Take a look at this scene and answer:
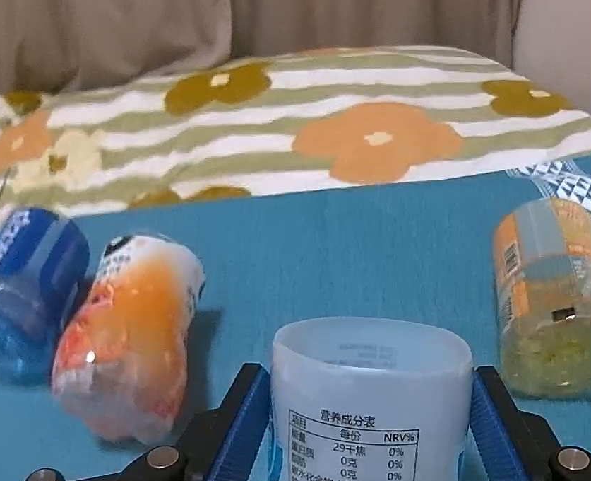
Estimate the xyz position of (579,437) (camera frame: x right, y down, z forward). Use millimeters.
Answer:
(121, 86, 146)

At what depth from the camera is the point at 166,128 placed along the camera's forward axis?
86.9cm

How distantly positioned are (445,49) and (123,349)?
4.081ft

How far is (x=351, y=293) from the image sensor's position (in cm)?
23.1

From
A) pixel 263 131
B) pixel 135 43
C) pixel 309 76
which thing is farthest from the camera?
pixel 135 43

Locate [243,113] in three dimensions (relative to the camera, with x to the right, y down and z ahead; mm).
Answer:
(-109, -255, 854)

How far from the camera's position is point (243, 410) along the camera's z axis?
0.093 m

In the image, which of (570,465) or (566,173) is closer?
(570,465)

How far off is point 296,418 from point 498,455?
0.046 metres

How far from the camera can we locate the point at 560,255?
0.155 meters

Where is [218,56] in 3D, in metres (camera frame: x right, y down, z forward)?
(-0.224, -0.495, 1.106)

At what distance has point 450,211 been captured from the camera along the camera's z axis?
0.911 ft

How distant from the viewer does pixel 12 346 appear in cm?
19.2

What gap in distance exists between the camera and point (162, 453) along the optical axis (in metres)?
0.076

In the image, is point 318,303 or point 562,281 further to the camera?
point 318,303

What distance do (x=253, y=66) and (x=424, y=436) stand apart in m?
1.045

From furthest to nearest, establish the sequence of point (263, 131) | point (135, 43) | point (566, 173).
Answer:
point (135, 43), point (263, 131), point (566, 173)

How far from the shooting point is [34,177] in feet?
2.665

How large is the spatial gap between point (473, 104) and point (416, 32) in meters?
0.574

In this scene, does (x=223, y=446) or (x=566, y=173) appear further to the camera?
(x=566, y=173)

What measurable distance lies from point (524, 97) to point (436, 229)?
0.747m

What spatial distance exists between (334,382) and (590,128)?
79.4 centimetres

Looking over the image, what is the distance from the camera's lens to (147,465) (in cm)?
7.3
